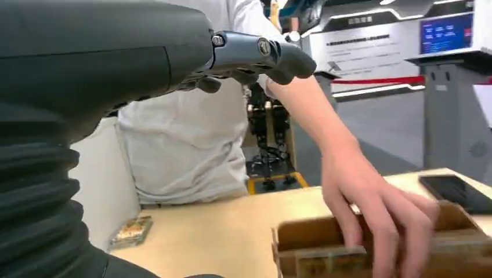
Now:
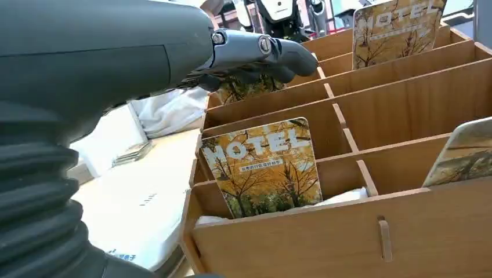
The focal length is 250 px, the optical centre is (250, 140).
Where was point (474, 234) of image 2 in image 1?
out of view
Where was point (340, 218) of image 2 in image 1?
out of view
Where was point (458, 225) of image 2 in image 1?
out of view
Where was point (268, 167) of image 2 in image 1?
out of view
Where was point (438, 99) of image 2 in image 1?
out of view
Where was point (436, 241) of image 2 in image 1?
out of view
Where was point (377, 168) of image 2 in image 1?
out of view
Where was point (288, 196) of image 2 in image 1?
out of view
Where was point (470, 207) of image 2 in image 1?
out of view
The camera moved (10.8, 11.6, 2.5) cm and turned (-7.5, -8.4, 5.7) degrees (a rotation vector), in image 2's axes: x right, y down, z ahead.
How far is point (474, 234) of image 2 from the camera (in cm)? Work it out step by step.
Match in image 1: out of view, so can't triangulate
Depth ≈ 11.6 cm
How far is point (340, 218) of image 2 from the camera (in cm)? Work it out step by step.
Match in image 1: out of view, so can't triangulate
Depth ≈ 12.1 cm
